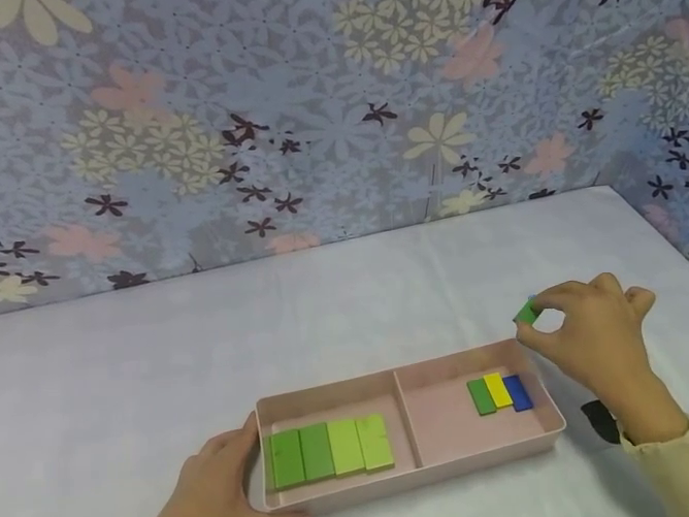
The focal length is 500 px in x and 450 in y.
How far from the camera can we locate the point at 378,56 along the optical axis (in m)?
0.508

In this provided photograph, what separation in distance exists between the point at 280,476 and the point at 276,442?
3.9cm

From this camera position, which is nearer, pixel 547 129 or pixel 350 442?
pixel 350 442

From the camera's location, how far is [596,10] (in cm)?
53.7

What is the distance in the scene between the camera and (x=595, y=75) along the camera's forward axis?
0.601m

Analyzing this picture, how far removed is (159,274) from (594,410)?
591 millimetres

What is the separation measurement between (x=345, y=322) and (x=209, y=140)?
293 mm

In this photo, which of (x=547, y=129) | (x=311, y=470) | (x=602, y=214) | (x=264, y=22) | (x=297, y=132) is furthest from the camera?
(x=602, y=214)

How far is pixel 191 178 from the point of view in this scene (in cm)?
60.3

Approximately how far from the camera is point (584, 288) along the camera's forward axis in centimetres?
45.2

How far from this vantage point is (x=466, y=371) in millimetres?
573

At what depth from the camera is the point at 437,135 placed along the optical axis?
0.616 meters

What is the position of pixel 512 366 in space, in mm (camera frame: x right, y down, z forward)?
(197, 141, 568)

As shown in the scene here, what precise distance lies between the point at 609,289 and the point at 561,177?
1.173 feet

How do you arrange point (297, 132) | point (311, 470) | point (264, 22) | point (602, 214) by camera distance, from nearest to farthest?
point (264, 22) < point (311, 470) < point (297, 132) < point (602, 214)

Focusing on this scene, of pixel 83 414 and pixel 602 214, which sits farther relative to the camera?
pixel 602 214

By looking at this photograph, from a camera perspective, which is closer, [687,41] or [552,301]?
[552,301]

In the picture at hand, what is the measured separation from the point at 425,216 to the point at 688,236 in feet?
1.261

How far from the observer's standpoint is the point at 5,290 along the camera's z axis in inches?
27.41

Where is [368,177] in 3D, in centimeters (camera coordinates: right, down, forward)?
(3.3, -11.9, 66.4)

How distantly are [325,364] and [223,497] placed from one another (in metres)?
0.194

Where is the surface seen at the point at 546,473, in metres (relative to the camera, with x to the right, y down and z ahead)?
(0.206, 0.243, 0.489)

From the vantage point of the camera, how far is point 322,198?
0.677 meters
